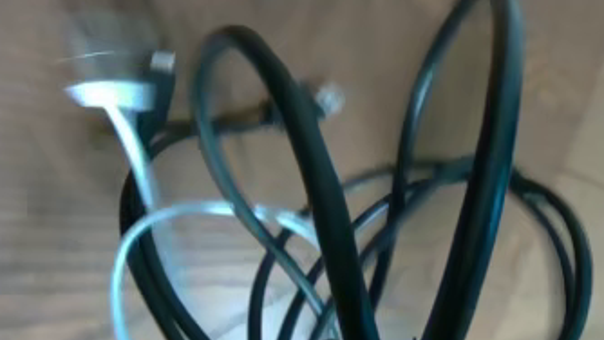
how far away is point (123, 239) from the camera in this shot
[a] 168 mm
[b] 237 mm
b

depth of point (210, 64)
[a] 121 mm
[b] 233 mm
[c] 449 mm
b

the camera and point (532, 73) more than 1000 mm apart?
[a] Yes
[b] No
b

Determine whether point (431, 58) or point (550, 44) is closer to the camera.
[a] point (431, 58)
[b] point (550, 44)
a

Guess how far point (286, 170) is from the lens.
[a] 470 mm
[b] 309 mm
b

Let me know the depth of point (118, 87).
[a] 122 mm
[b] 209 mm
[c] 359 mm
b

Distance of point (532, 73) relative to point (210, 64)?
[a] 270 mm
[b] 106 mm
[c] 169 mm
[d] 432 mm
d

